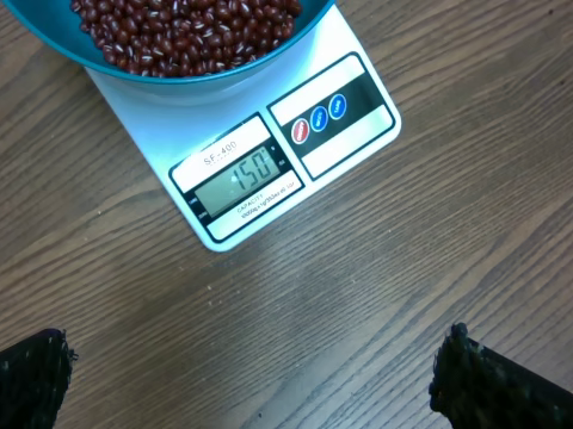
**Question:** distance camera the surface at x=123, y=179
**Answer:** 9.9 inches

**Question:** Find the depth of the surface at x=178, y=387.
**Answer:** 10.1 inches

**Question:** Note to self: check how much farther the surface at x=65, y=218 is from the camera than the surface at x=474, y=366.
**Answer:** 6.4 inches

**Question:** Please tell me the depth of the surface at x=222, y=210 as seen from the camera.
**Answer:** 9.6 inches

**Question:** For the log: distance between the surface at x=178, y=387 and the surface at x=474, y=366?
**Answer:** 8.7 inches

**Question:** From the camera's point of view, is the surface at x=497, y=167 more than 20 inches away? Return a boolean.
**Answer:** false

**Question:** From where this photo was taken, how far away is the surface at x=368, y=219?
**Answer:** 10.8 inches

